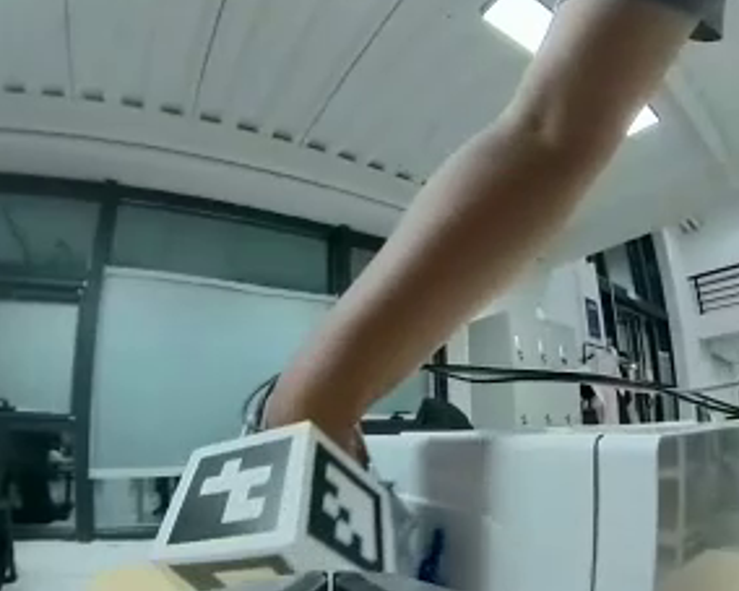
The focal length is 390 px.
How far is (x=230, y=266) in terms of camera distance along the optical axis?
270.0 centimetres

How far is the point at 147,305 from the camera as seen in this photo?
225.2 centimetres

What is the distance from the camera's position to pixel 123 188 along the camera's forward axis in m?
2.384

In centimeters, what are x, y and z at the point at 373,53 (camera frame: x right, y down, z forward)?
(4.0, -130.5, 203.6)

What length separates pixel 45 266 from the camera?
199.4 cm

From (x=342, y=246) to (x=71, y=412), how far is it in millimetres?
2246

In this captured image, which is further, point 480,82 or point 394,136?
point 394,136

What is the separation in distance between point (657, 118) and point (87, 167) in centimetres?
325.2

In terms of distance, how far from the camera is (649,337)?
500.1cm

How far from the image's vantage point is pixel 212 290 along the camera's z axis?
2523mm

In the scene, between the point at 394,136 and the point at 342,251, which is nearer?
the point at 394,136

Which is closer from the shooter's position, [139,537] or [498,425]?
[139,537]

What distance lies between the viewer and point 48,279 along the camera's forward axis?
6.311 feet

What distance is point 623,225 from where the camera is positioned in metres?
3.289

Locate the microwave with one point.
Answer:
(586, 511)

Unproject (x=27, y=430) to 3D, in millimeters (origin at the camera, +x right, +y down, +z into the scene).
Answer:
(-1911, 676, 1631)

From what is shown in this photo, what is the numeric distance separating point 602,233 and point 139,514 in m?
4.292

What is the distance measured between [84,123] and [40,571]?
8.144 feet
